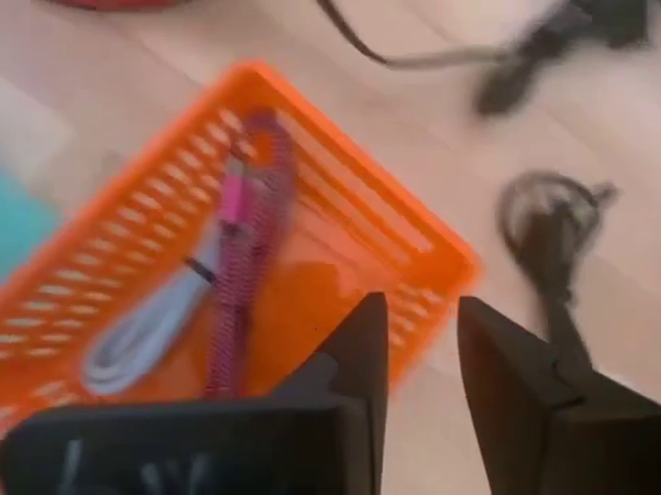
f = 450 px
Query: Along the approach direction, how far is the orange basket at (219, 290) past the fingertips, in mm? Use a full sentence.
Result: Along the tool axis, the orange basket at (219, 290) sits beyond the tool tip by 64 mm.
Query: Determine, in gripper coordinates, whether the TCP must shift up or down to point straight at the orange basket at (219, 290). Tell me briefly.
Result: It's down.
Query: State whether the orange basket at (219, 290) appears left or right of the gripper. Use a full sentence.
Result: From the hand's current position, the orange basket at (219, 290) is to the left.
